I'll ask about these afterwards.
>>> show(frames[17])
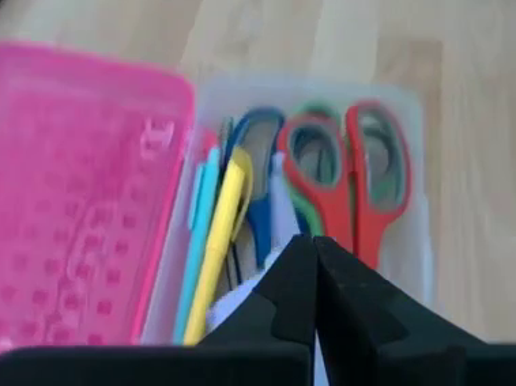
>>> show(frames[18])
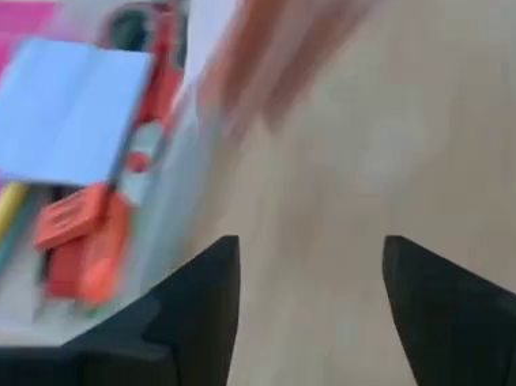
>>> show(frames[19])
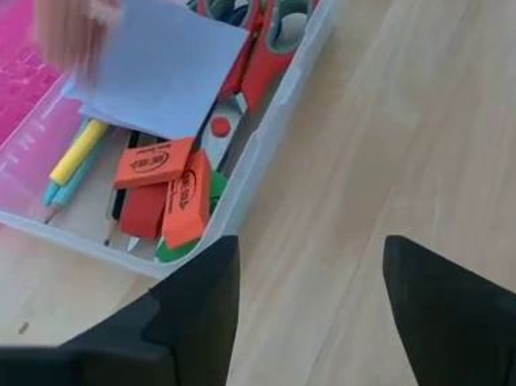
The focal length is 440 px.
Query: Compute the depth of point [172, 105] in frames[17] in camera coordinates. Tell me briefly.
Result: Approximately 0.281 meters.
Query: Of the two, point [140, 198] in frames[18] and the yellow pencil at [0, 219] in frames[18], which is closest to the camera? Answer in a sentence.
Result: I'd say point [140, 198] in frames[18].
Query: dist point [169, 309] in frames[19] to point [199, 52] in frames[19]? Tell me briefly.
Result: Looks like 0.196 meters.
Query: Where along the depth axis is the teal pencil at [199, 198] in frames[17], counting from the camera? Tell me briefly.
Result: Approximately 0.246 meters.
